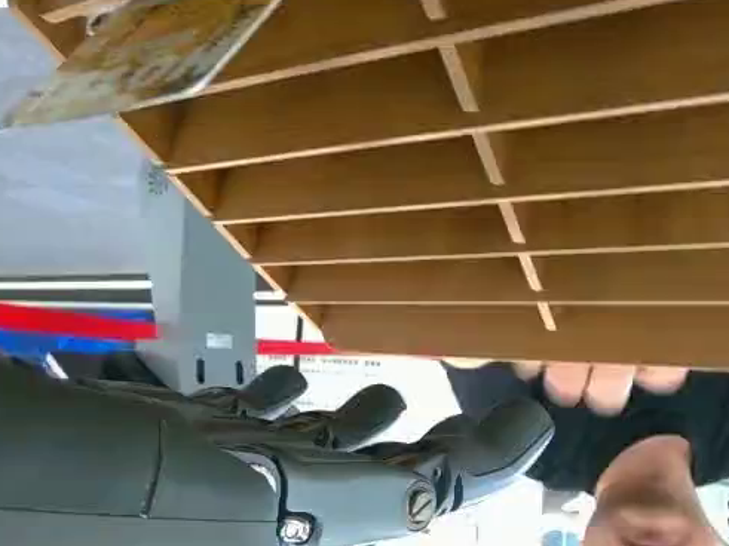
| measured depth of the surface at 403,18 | 0.126 m |
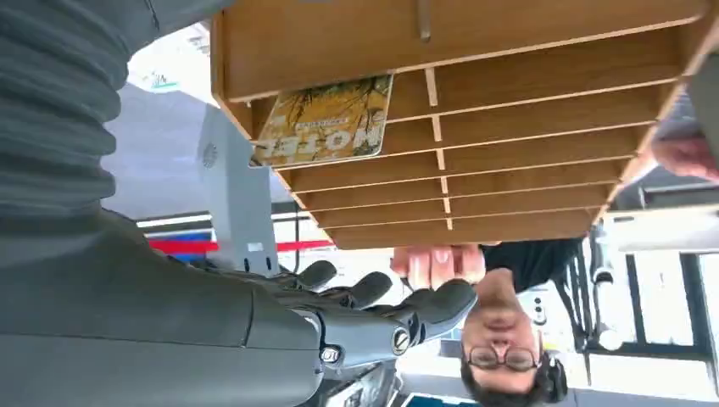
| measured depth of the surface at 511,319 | 0.757 m |
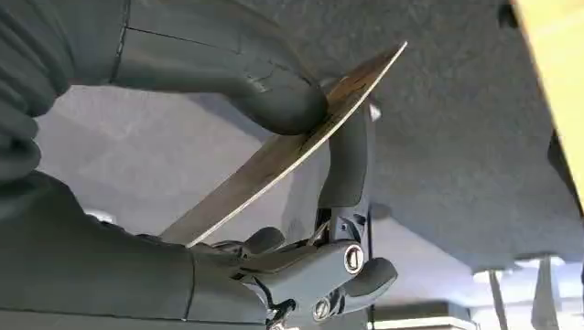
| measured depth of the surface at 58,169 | 2.257 m |
